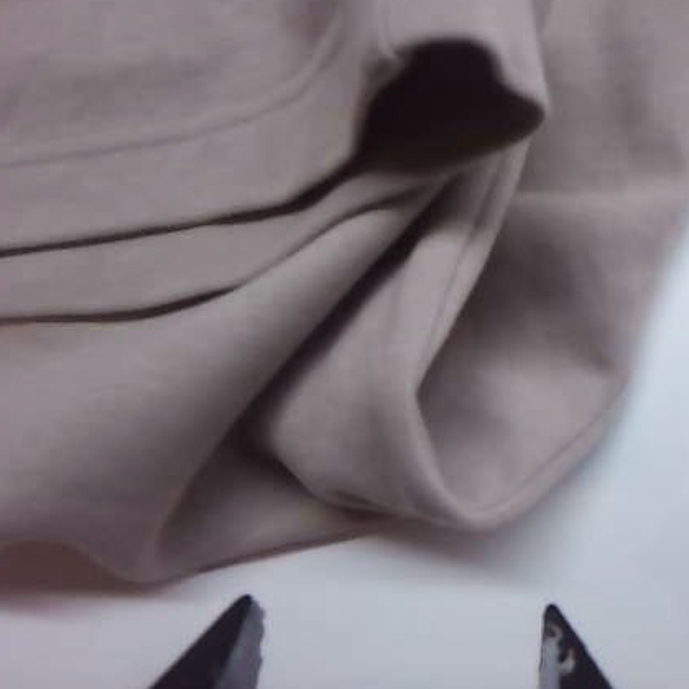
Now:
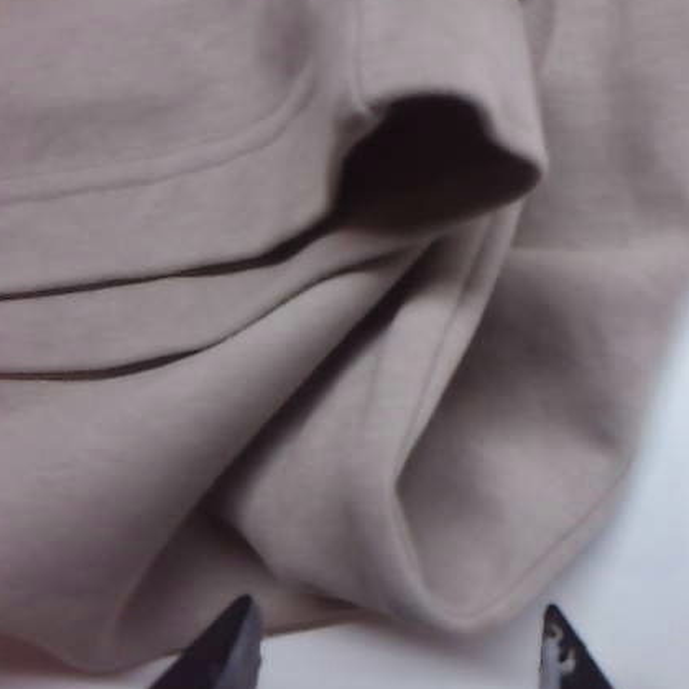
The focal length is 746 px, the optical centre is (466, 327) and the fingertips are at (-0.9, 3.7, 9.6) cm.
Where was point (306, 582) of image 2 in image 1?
[335, 490]
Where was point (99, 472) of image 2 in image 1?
[140, 400]
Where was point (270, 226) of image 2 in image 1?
[297, 173]
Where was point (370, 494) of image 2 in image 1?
[395, 400]
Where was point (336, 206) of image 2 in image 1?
[361, 149]
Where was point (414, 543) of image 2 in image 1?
[433, 444]
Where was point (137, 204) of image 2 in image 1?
[171, 159]
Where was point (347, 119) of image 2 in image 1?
[375, 64]
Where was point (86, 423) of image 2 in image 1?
[127, 357]
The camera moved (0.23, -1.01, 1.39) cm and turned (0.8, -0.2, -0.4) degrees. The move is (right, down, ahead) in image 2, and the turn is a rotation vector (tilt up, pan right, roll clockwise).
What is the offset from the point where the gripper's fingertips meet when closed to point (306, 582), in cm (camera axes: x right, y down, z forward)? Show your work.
In image 1: (335, 490)
Lens distortion: small
With the camera's turn undone = (335, 490) rotated by (-0.8, 0.2, 0.4) degrees = (336, 500)
Shift in y = 500 − 582 = -82 px
Pixels from centre = 500 − 327 = 173 px
Depth = (focal length × move down − pixels from centre × move ahead) ÷ shift = (746 × (-1.01) − 173 × 1.39) ÷ (-82) = (-753.46 − 240.47) ÷ (-82) = -993.93 ÷ (-82) = 12.1 cm
Right of the camera = (x − centre x) × depth ÷ focal length = (306 − 466) × 12.1 ÷ 746 = -2.6 cm
Down from the camera = (y − centre y) × depth ÷ focal length = (582 − 327) × 12.1 ÷ 746 = 4.1 cm
Offset = (right, down, depth) − fingertips = (-2.6, 4.1, 12.1) − (-0.9, 3.7, 9.6) = (-1.7, 0.4, 2.5) cm
Is that point where the fingertips would close? no
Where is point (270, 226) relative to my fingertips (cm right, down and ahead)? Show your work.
In image 1: (297, 173)
Lens distortion: small
With the camera's turn undone = (297, 173) rotated by (-0.8, 0.2, 0.4) degrees = (301, 183)
Shift in y = 183 − 226 = -43 px
Pixels from centre = 183 − 327 = -144 px
Depth = (focal length × move down − pixels from centre × move ahead) ÷ shift = (746 × (-1.01) − (-144) × 1.39) ÷ (-43) = (-753.46 − (-200.16)) ÷ (-43) = -553.3 ÷ (-43) = 12.9 cm
Right of the camera = (x − centre x) × depth ÷ focal length = (270 − 466) × 12.9 ÷ 746 = -3.4 cm
Down from the camera = (y − centre y) × depth ÷ focal length = (226 − 327) × 12.9 ÷ 746 = -1.7 cm
Offset = (right, down, depth) − fingertips = (-3.4, -1.7, 12.9) − (-0.9, 3.7, 9.6) = (-2.5, -5.4, 3.3) cm
Is that point where the fingertips would close? no
